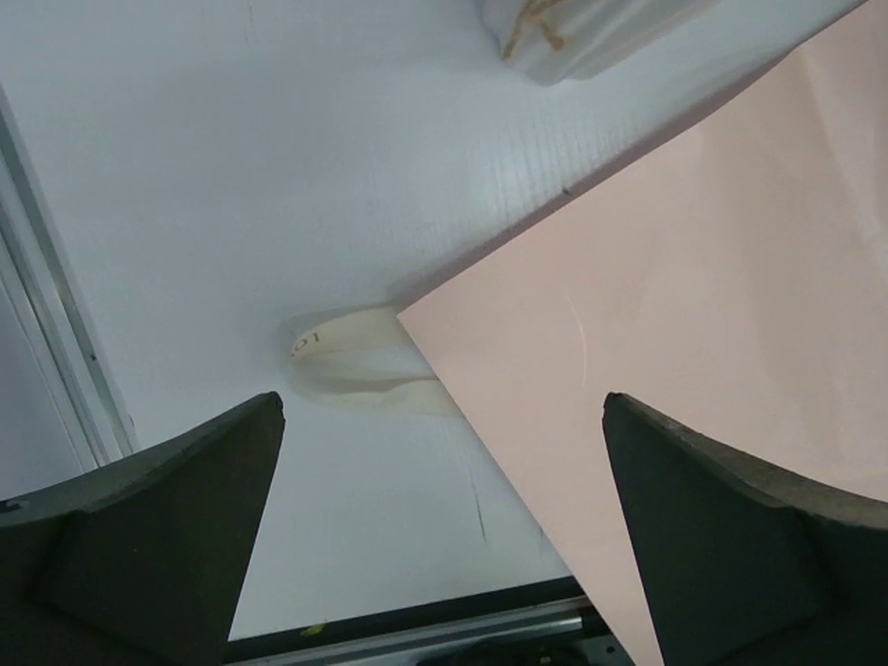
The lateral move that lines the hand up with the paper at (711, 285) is 16cm to the right.
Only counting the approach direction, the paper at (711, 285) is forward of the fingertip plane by 16cm.
